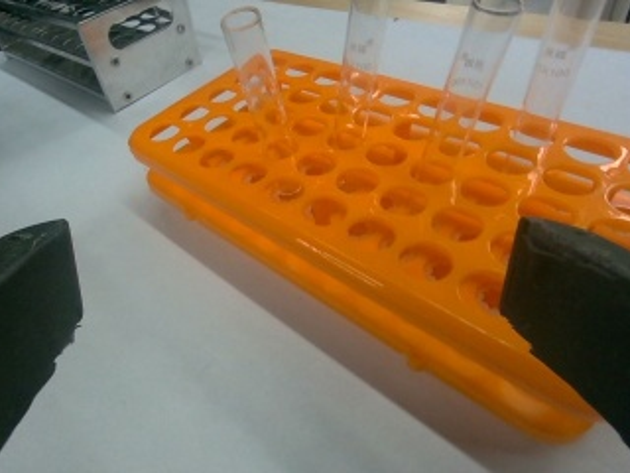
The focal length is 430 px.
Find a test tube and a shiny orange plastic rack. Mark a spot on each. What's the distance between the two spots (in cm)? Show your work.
Test tube: at (536, 125), depth ≈ 18.0 cm
Shiny orange plastic rack: at (382, 227), depth ≈ 16.5 cm
Gap in the image plane ≈ 8.2 cm
Depth gap = 18.0 − 16.5 = 1.5 cm
Distance = √(gap in the image plane² + depth gap²) = √(8.2² + 1.5²) = 8.3 cm
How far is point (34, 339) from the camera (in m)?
0.072
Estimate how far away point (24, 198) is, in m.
0.299
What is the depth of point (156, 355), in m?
0.197
